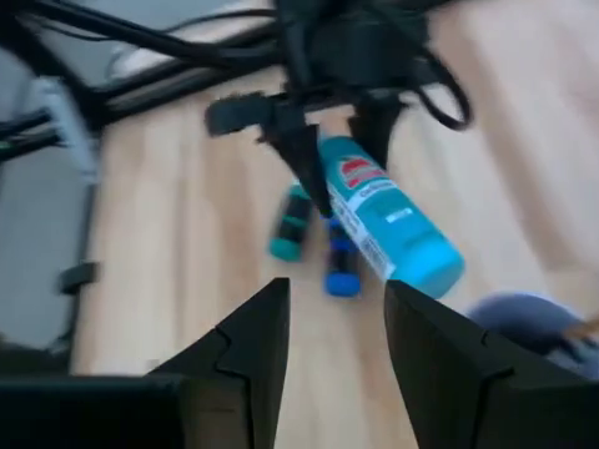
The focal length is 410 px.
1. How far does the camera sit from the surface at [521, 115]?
16.7 inches
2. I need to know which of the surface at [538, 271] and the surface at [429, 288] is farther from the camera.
the surface at [538, 271]
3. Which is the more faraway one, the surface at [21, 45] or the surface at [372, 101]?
the surface at [21, 45]
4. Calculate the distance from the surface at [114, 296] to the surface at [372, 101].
14.7 inches
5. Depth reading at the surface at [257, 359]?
2.6 inches
